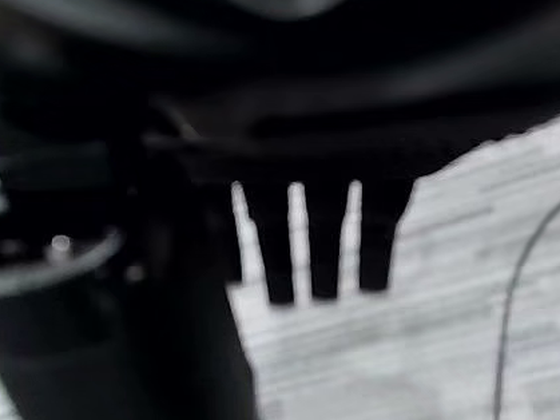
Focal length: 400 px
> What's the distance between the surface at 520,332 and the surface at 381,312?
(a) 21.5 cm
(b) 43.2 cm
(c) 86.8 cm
(a)
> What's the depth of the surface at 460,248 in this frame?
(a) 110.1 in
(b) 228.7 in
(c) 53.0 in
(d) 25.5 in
(d)
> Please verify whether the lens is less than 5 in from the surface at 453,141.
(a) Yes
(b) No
(a)
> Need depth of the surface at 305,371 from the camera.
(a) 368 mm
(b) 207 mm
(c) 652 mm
(c)
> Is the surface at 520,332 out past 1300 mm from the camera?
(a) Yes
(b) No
(b)
